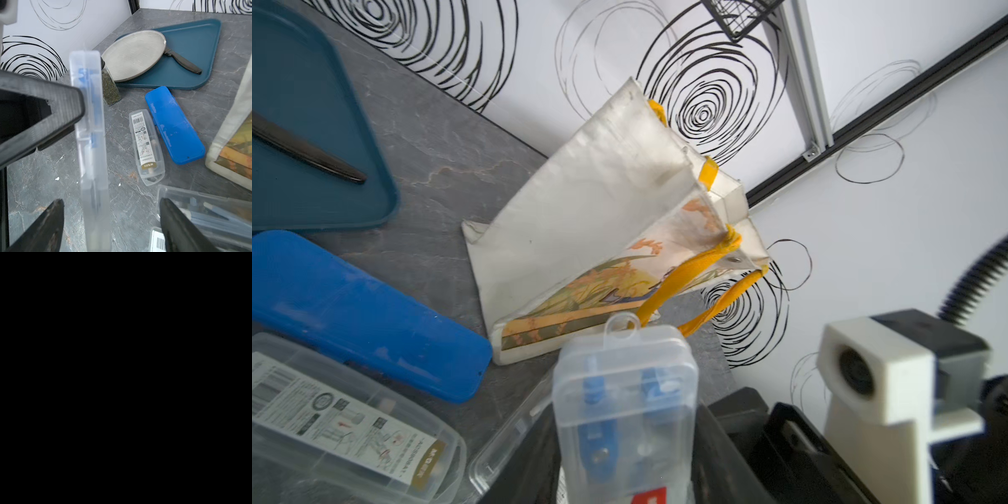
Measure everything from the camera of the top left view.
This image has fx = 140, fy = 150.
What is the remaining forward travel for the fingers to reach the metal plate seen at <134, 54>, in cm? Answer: 39 cm
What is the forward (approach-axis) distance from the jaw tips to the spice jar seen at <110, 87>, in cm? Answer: 26 cm
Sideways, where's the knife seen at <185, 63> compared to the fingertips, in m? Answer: 0.17 m right
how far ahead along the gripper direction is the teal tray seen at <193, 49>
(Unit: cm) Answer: 32 cm
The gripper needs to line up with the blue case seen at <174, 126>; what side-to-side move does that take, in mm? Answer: 108 mm right
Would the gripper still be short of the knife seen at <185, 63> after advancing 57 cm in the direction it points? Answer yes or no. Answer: No
